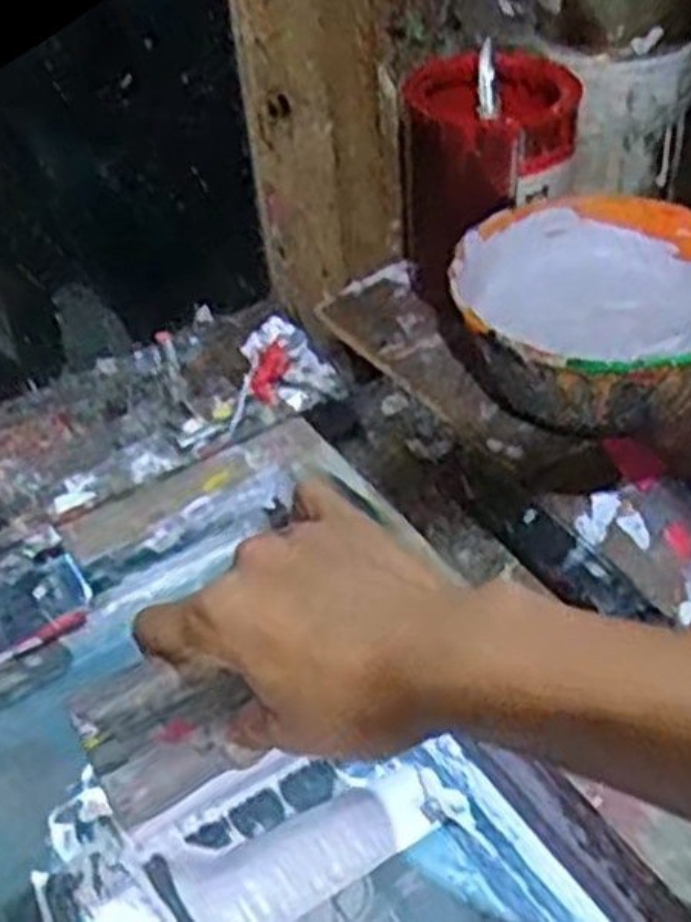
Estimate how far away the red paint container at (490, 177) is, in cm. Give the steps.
Edge pixels: (449, 55), (449, 309)
Physical size ~ 16.5 cm
Size in the image = 309 - 55 = 254 px
Focal length ~ 1080 px
Distance = focal length * physical size / size in the image = 1080 * 16.5 / 254 = 70.2 cm
